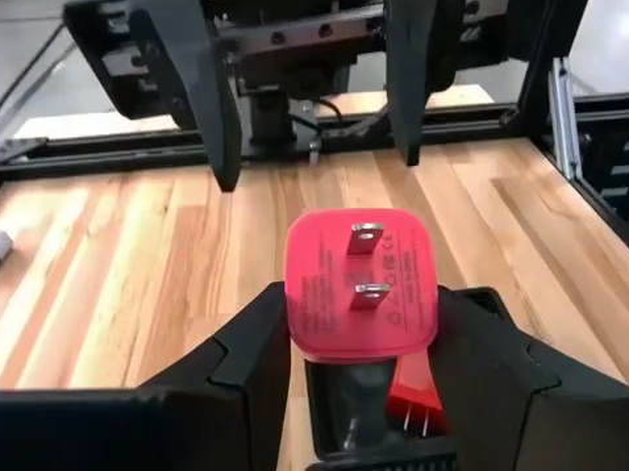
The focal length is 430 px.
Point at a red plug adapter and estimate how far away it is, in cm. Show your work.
Pixel: (359, 255)
Edges: (361, 209), (361, 362)
Span in pixels = 362 - 209 = 153 px
Physical span ≈ 3.7 cm
Depth = focal length × physical span / span in pixels = 430 × 3.7 / 153 = 10.4 cm
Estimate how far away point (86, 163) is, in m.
0.59
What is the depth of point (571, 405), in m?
0.06
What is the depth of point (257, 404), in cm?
7.2
